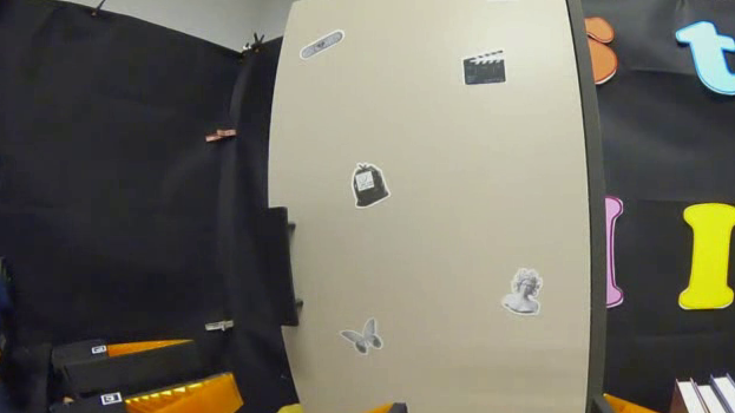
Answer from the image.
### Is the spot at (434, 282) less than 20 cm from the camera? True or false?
false

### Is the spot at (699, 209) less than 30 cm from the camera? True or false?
false

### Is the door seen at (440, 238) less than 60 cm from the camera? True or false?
true

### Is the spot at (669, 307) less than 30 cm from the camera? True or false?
false

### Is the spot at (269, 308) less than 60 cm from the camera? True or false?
false

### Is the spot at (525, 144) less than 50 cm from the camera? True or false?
true

